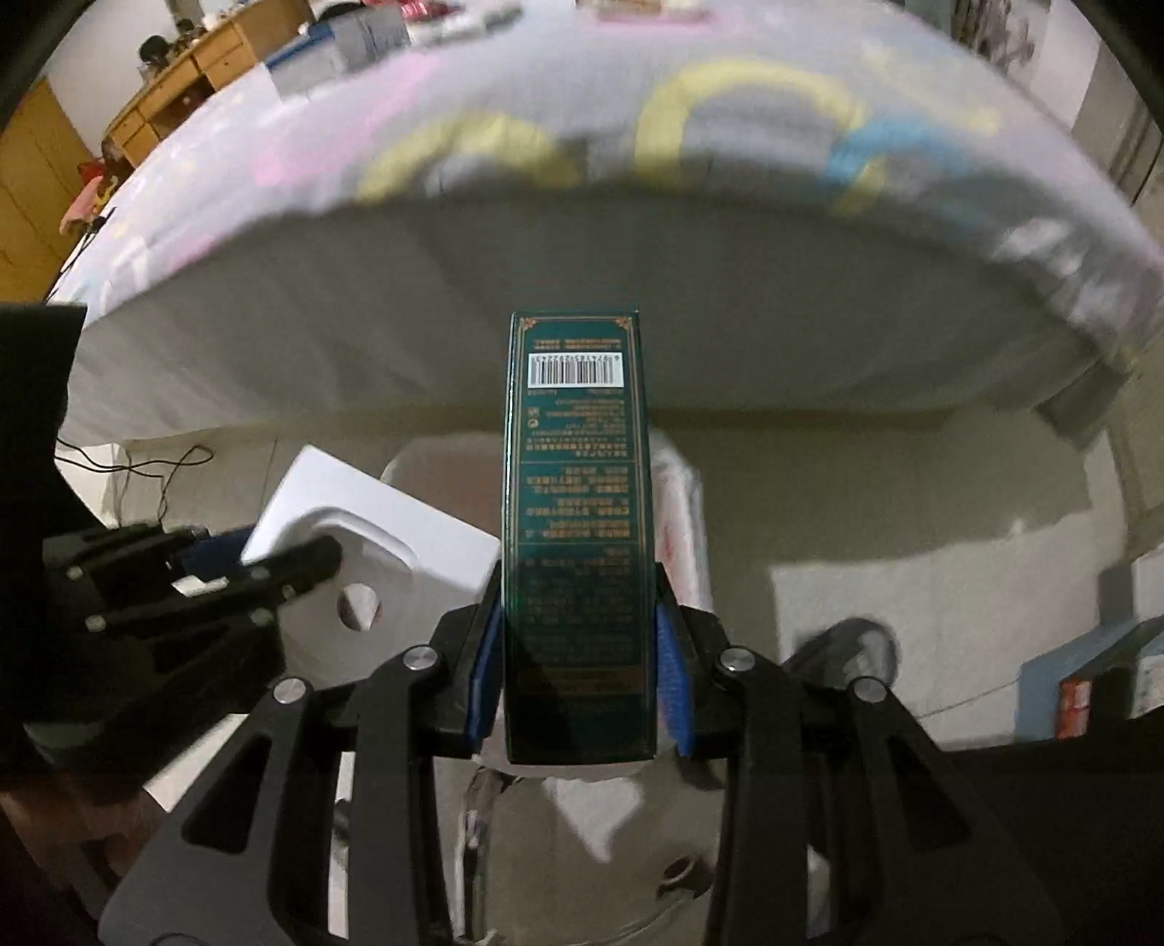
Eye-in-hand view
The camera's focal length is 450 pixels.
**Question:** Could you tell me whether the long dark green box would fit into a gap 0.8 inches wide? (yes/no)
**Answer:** No.

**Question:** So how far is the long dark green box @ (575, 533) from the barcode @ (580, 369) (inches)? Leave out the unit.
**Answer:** 1.7

